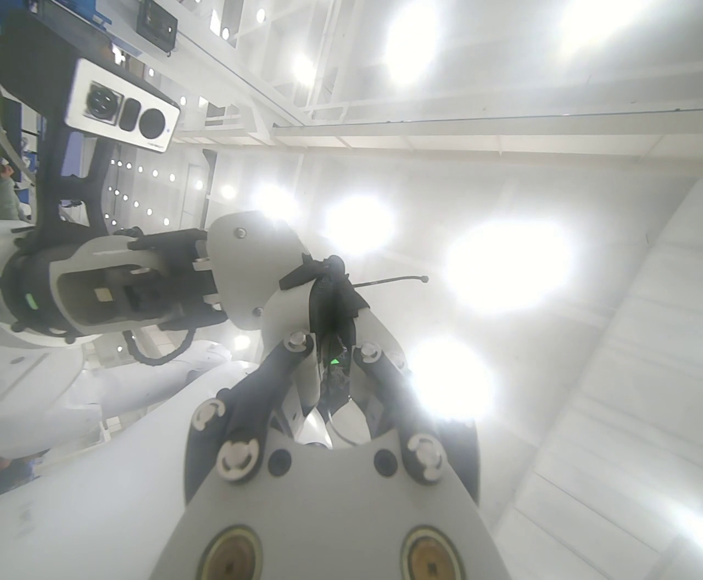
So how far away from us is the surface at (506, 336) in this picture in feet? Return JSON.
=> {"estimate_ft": 6.8}
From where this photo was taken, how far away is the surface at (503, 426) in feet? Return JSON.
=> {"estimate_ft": 6.7}
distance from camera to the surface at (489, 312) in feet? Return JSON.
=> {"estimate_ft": 7.1}
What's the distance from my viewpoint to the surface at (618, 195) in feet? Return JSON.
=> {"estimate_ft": 5.6}
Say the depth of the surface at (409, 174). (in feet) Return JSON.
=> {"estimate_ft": 8.6}
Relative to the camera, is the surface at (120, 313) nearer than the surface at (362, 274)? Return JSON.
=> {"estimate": true}
